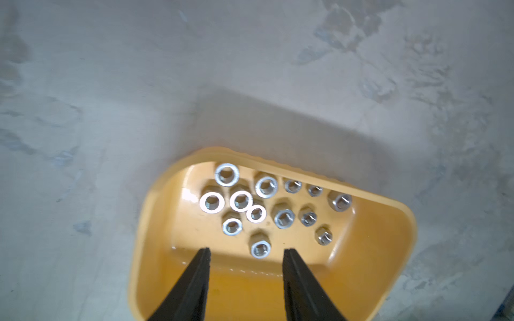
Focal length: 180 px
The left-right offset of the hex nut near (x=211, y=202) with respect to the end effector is 4.0 cm left.
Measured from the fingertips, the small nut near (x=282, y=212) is 10.8 cm away.
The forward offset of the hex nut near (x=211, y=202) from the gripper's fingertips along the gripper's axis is 8.7 cm.
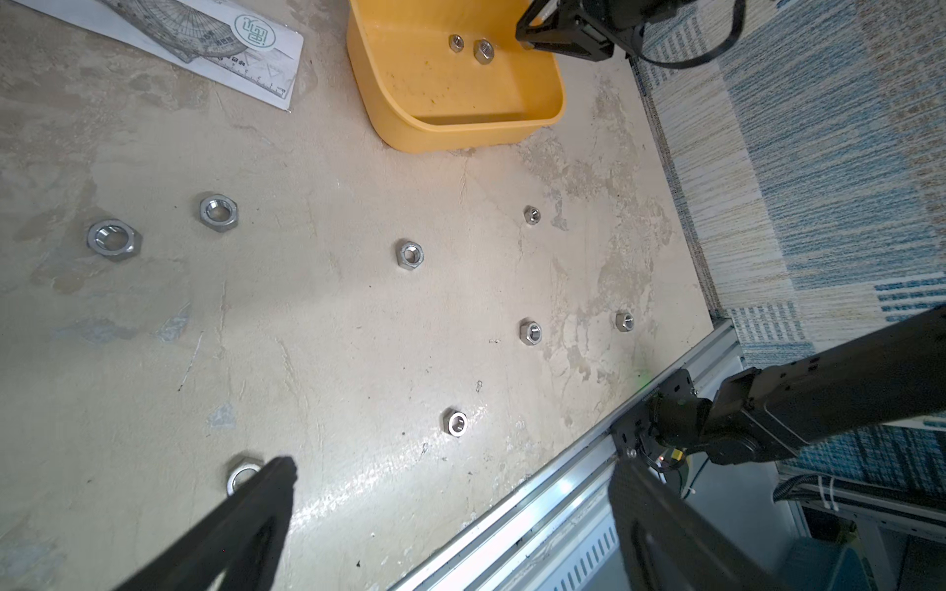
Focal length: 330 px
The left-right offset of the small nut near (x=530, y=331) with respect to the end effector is 8.2 cm right.
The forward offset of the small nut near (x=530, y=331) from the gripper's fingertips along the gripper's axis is 26.0 cm.
